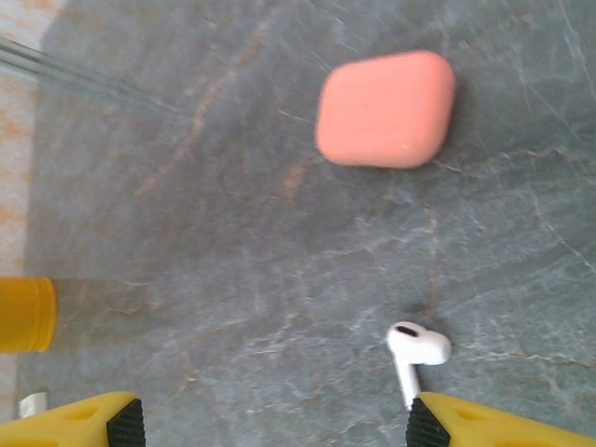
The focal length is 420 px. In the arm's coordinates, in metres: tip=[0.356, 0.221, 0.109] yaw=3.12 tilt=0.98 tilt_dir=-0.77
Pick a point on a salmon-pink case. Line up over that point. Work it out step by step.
Salmon-pink case: at (388, 109)
Going straight down, the gripper lands at: (461, 373)
Error right in the image ≈ -0.012 m
Error up in the image ≈ 0.102 m
Image right, in the arm's axes = (cos(yaw), sin(yaw)) = (cos(3.12), sin(3.12)) = (-1.000, 0.022)
Image up, in the arm's axes = (-sin(yaw), cos(yaw)) = (-0.022, -1.000)
Move = error right * image right + error up * image up = -0.012 * (-1.000, 0.022) + 0.102 * (-0.022, -1.000) = (0.010, -0.102) m
New position = tip + move = (0.356, 0.221) + (0.010, -0.102) = (0.366, 0.119) m
Length of the move = sqrt(0.010^2 + (-0.102)^2) = 0.102 m
Lined up before the move (within 0.02 m)? 0.102 >= 0.02, so no
